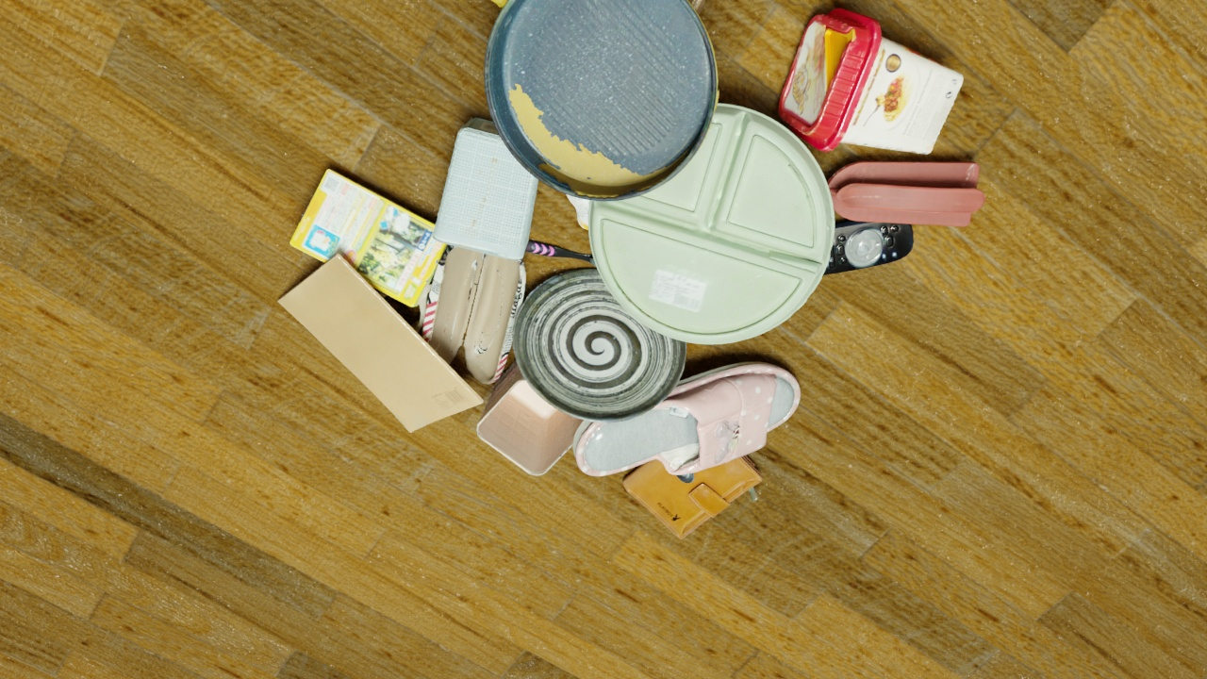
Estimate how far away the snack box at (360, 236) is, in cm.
88.3
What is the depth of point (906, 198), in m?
0.812
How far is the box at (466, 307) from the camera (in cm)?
90.9
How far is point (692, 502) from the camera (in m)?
1.003
